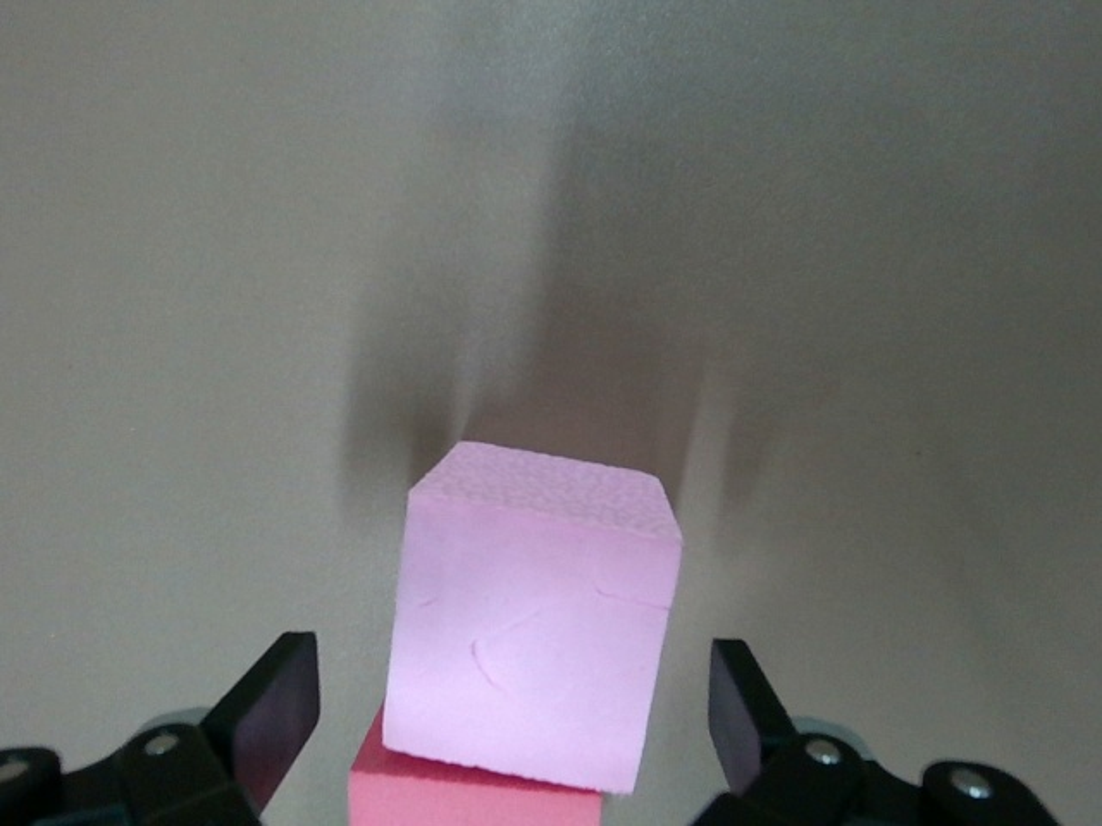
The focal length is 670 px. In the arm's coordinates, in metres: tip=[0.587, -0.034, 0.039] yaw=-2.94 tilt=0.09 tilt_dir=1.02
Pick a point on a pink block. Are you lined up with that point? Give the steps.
Pink block: at (541, 560)
Where the gripper would land: (514, 672)
Gap right in the picture ≈ 0.008 m
Gap up in the picture ≈ 0.034 m
Picture right, in the arm's axes = (cos(yaw), sin(yaw)) = (cos(-2.94), sin(-2.94)) = (-0.980, -0.200)
Picture up, in the arm's axes = (-sin(yaw), cos(yaw)) = (0.200, -0.980)
Move = gap right · picture right + gap up · picture up = 0.008 · (-0.980, -0.200) + 0.034 · (0.200, -0.980) = (-0.001, -0.035) m
Goal = tip + move = (0.587, -0.034) + (-0.001, -0.035) = (0.586, -0.069) m
Distance to move = √((-0.001)² + (-0.035)²) = 0.035 m
Lined up (within 0.02 m)? 0.035 ≥ 0.02, so no
